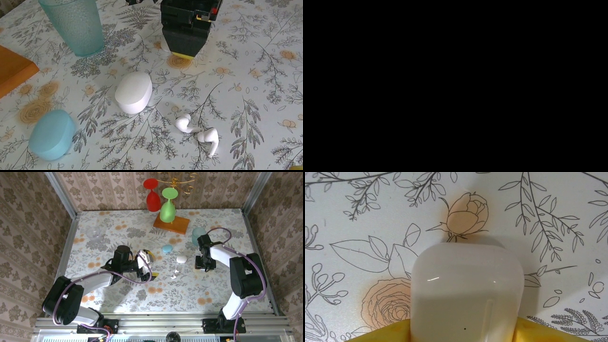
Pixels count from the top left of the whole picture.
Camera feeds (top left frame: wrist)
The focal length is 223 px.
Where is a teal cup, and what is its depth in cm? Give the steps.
Pixel: (74, 17)
Endpoints: (54, 28), (98, 11)
Span in pixels = sqrt((98 - 54)**2 + (28 - 11)**2) = 47 px
Physical span ~ 6.9 cm
Distance from the camera = focal length * physical span / span in pixels = 223 * 6.9 / 47 = 32.7 cm
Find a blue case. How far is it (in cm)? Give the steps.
Pixel: (53, 134)
Endpoints: (41, 158), (65, 111)
Span in pixels = sqrt((65 - 41)**2 + (158 - 111)**2) = 53 px
Physical span ~ 5.8 cm
Distance from the camera = focal length * physical span / span in pixels = 223 * 5.8 / 53 = 24.4 cm
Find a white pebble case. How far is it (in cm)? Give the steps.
Pixel: (133, 92)
Endpoints: (124, 111), (144, 72)
Span in pixels = sqrt((144 - 124)**2 + (111 - 72)**2) = 44 px
Physical span ~ 5.9 cm
Distance from the camera = focal length * physical span / span in pixels = 223 * 5.9 / 44 = 29.9 cm
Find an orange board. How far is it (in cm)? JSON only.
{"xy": [3, 70], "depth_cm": 34.8}
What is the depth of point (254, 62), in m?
0.33
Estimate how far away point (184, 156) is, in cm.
24.0
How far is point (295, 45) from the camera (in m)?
0.34
